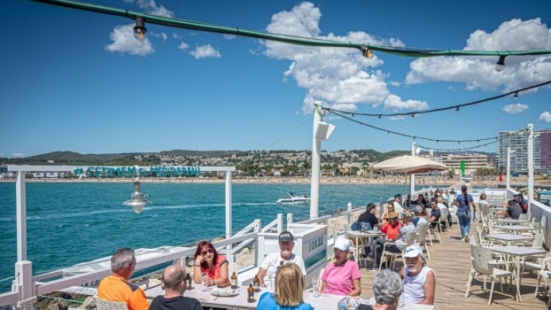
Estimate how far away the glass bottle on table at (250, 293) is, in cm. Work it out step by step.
Endpoints: (250, 283), (251, 302)
True size ~ 16.4 cm
Size in pixels = sqrt((251 - 250)**2 + (302 - 283)**2) = 19 px
Focal length ~ 420 px
Distance from the camera = focal length * true size / size in pixels = 420 * 16.4 / 19 = 362.5 cm
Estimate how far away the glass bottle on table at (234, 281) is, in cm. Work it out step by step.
Endpoints: (233, 271), (234, 289)
True size ~ 16.8 cm
Size in pixels = sqrt((234 - 233)**2 + (289 - 271)**2) = 18 px
Distance from the camera = focal length * true size / size in pixels = 420 * 16.8 / 18 = 392.0 cm
